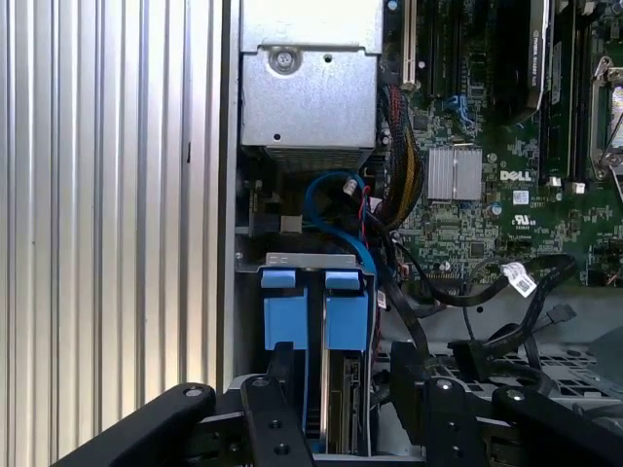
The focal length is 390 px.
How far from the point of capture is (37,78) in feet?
1.127

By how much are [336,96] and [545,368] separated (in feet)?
0.889

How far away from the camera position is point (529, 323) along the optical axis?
6.14 inches

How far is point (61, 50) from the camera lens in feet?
1.126

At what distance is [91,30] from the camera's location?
343mm

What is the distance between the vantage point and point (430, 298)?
32.0 cm

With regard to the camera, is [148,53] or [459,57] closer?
[459,57]

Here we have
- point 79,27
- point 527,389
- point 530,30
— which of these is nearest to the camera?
point 527,389

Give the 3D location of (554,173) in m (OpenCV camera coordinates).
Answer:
(0.191, -0.051, 0.301)

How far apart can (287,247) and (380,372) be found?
13.6 cm

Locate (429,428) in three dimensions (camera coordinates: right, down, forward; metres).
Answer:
(0.027, 0.044, 0.089)

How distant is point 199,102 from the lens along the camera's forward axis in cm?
34.5

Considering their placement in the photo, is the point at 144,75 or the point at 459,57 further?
the point at 144,75

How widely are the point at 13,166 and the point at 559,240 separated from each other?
0.486m

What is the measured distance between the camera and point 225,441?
0.100 metres

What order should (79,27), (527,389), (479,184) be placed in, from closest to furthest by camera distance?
(527,389), (479,184), (79,27)

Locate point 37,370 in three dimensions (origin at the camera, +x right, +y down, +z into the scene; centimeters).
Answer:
(-25.3, 12.2, 35.1)

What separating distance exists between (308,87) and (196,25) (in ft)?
0.759

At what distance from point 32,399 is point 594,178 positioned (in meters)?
0.534

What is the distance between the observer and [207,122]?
34.5 cm

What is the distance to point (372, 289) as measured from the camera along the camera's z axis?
0.194 meters

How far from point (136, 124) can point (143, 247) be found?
112mm

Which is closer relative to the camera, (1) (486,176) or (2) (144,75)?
(1) (486,176)
